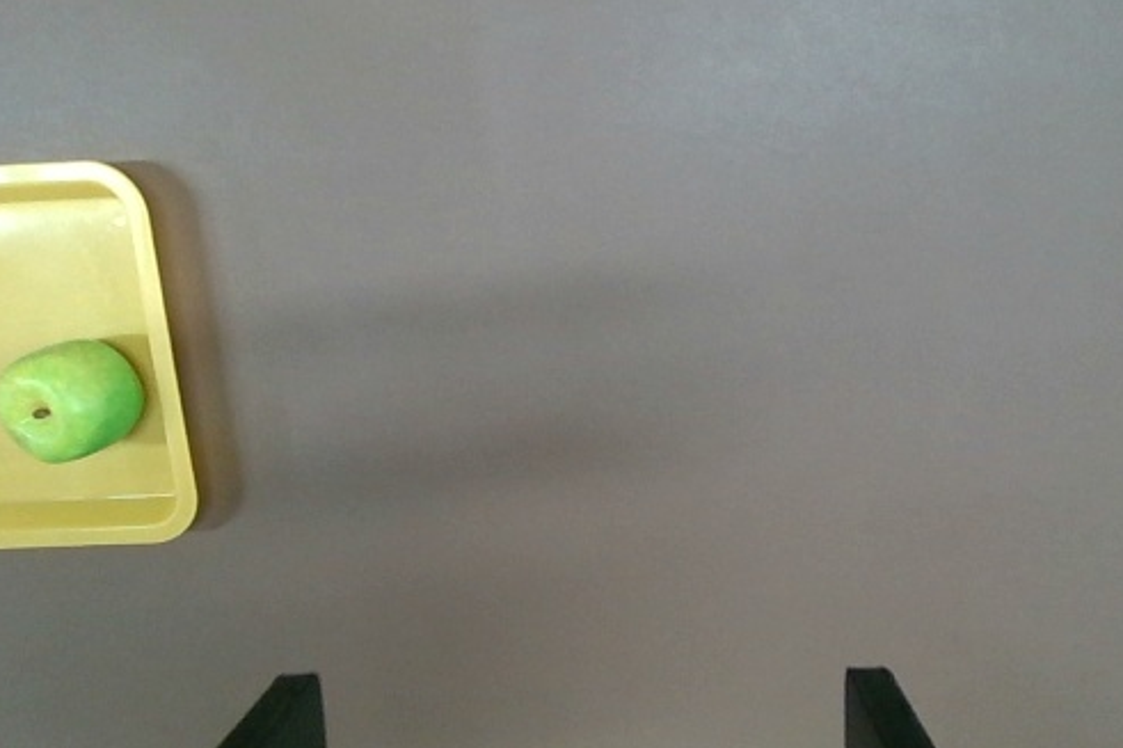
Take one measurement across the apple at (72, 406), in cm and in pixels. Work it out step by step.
Actual size: about 7.2 cm
Opposite edges: (44, 349), (95, 451)
Size in the image = sqrt((95 - 44)^2 + (451 - 349)^2) = 114 px
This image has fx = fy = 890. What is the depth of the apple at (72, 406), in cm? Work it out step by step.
Depth = focal length * actual size / size in the image = 890 * 7.2 / 114 = 56.2 cm
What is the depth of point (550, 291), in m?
0.595
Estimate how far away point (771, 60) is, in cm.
55.5
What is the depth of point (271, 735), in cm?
12.8
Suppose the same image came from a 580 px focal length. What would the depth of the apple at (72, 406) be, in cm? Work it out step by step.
Depth = focal length * actual size / size in the image = 580 * 7.2 / 114 = 36.6 cm
